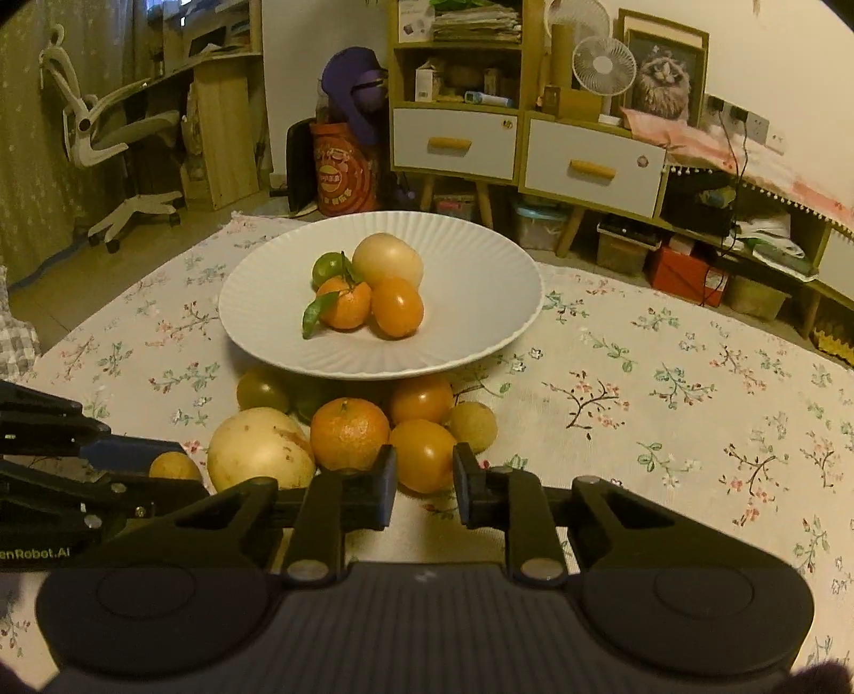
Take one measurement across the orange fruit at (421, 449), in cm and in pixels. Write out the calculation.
Actual size ≈ 3.4 cm
Edge pixels: (417, 495), (425, 419)
Apparent size = √((425 - 417)² + (495 - 419)²) = 76 px
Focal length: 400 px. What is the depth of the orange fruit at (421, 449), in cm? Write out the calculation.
Distance from the camera = focal length × actual size / apparent size = 400 × 3.4 / 76 = 17.9 cm
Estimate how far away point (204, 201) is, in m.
1.52
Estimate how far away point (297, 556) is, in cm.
5.8
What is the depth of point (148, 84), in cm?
118.1
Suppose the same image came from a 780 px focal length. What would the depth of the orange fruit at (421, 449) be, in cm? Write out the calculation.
Distance from the camera = focal length × actual size / apparent size = 780 × 3.4 / 76 = 34.9 cm
